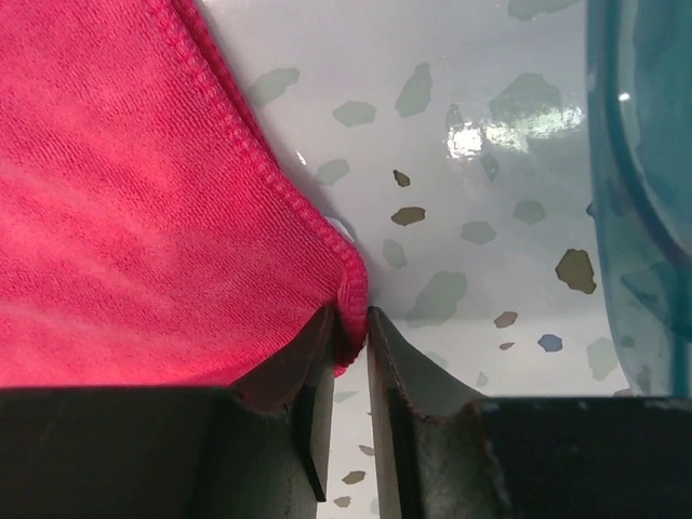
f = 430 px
| forward distance from the gripper tips along the approach axis to the pink towel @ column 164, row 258 | 12 mm |
| the pink towel horizontal offset from tool tip | 63 mm to the left |
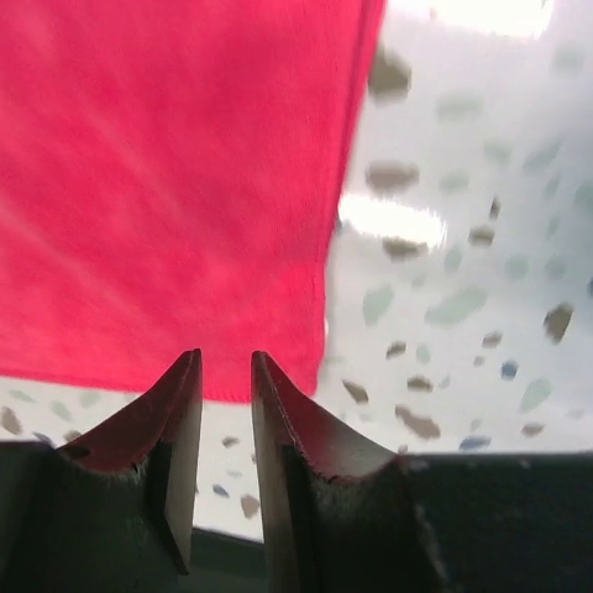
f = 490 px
| forward distance from the gripper tips along the approach axis to the pink towel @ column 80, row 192 | 86 mm |
| the pink towel horizontal offset from tool tip | 62 mm to the left |
